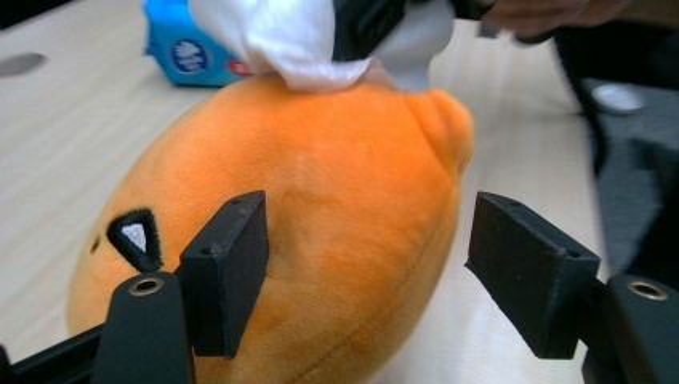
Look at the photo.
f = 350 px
From the lens, the small black triangular marking located at (136, 237) is about 8.9 cm away.
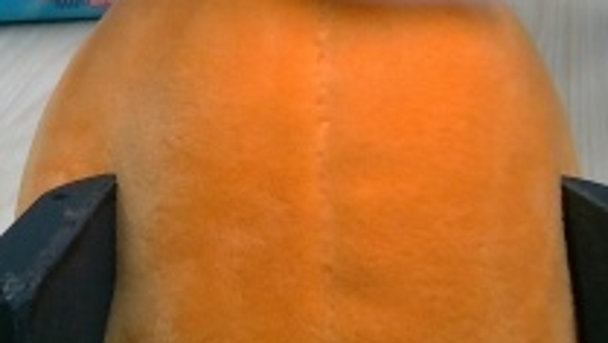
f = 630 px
From the lens, pixel (263, 228) is about 7.5 cm away.
